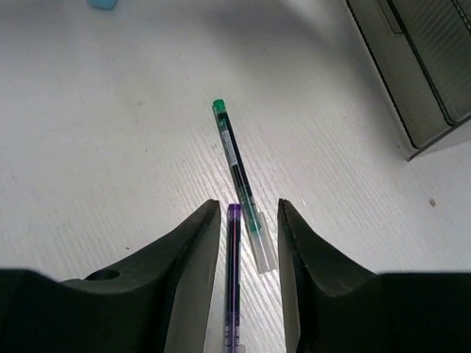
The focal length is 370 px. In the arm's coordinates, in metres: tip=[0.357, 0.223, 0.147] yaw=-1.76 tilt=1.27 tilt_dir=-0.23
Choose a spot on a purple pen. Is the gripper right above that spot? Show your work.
Purple pen: at (233, 243)
Going straight down, the gripper lands at: (226, 256)
Gap right in the picture ≈ 0.004 m
Gap up in the picture ≈ 0.009 m
Picture right, in the arm's axes = (cos(yaw), sin(yaw)) = (cos(-1.76), sin(-1.76)) = (-0.188, -0.982)
Picture up, in the arm's axes = (-sin(yaw), cos(yaw)) = (0.982, -0.188)
Move = gap right × picture right + gap up × picture up = 0.004 × (-0.188, -0.982) + 0.009 × (0.982, -0.188) = (0.008, -0.006) m
New position = tip + move = (0.357, 0.223) + (0.008, -0.006) = (0.365, 0.217) m
Length of the move = √(0.008² + (-0.006)²) = 0.010 m
Lined up (within 0.02 m)? 0.010 < 0.02, so yes
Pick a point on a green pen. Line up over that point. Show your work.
Green pen: at (258, 233)
Going straight down, the gripper lands at: (226, 256)
Gap right in the picture ≈ 0.022 m
Gap up in the picture ≈ 0.017 m
Picture right, in the arm's axes = (cos(yaw), sin(yaw)) = (cos(-1.76), sin(-1.76)) = (-0.188, -0.982)
Picture up, in the arm's axes = (-sin(yaw), cos(yaw)) = (0.982, -0.188)
Move = gap right × picture right + gap up × picture up = 0.022 × (-0.188, -0.982) + 0.017 × (0.982, -0.188) = (0.013, -0.025) m
New position = tip + move = (0.357, 0.223) + (0.013, -0.025) = (0.370, 0.198) m
Length of the move = √(0.013² + (-0.025)²) = 0.028 m
Lined up before moving (within 0.02 m)? 0.028 ≥ 0.02, so no
